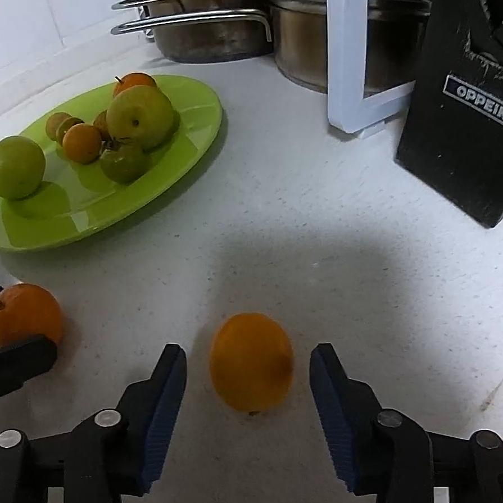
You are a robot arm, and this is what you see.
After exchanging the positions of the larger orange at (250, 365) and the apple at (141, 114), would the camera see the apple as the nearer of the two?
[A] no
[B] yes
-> [B]
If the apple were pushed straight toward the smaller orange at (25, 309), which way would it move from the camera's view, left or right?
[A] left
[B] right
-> [A]
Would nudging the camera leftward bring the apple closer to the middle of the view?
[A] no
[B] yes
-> [B]
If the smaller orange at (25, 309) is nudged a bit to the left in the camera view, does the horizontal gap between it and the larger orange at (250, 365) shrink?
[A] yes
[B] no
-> [B]
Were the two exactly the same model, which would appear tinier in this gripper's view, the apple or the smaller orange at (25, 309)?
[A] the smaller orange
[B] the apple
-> [B]
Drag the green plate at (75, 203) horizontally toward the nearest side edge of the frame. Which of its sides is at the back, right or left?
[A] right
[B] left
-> [A]
